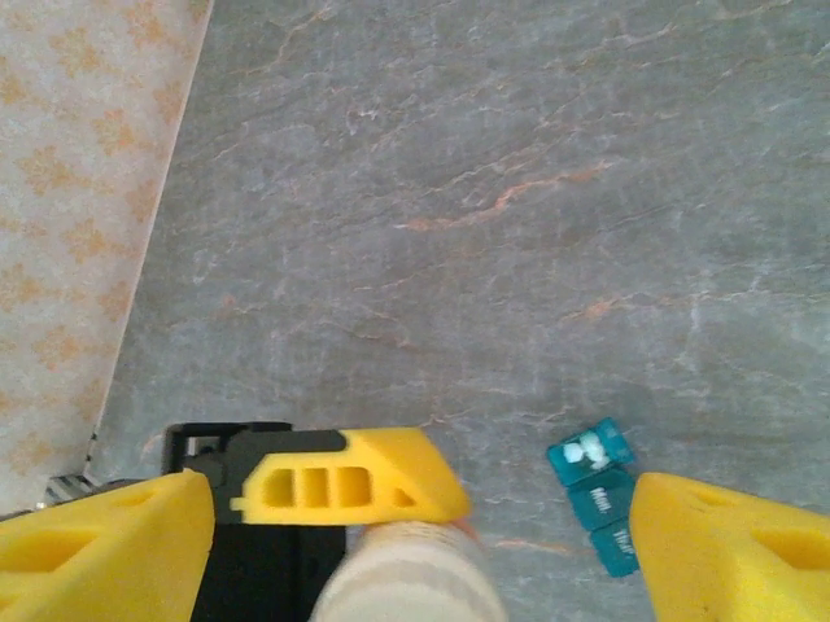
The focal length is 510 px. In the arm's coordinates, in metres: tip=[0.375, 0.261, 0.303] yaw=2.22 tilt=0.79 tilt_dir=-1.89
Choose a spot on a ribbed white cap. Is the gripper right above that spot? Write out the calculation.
Ribbed white cap: pixel (410, 570)
Going straight down, the gripper lands at: (636, 422)
Offset right in the picture ≈ -0.005 m
Offset up in the picture ≈ -0.015 m
Picture right, in the arm's axes = (cos(yaw), sin(yaw)) = (cos(2.22), sin(2.22)) = (-0.605, 0.797)
Picture up, in the arm's axes = (-sin(yaw), cos(yaw)) = (-0.797, -0.605)
Move = offset right × picture right + offset up × picture up = -0.005 × (-0.605, 0.797) + (-0.015) × (-0.797, -0.605) = (0.015, 0.005) m
Target = tip + move = (0.375, 0.261) + (0.015, 0.005) = (0.390, 0.266) m
Length of the move = √(0.015² + 0.005²) = 0.016 m
Lined up (within 0.02 m)? 0.016 < 0.02, so yes
